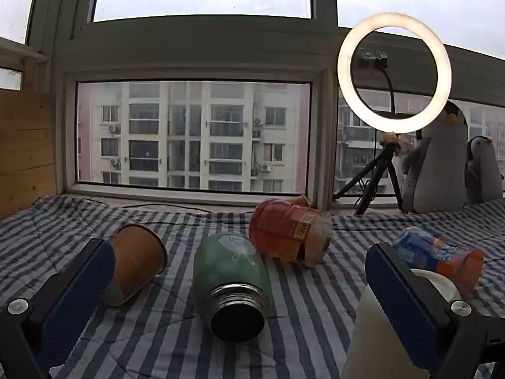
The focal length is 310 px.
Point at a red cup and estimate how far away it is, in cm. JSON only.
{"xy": [289, 232], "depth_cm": 39.7}
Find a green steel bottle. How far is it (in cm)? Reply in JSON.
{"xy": [232, 282], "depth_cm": 24.9}
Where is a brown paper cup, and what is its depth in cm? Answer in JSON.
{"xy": [135, 262], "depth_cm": 30.0}
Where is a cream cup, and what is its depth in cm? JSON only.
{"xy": [381, 364], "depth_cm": 13.3}
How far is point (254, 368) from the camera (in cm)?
20.7
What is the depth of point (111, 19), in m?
0.710
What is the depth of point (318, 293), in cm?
33.4
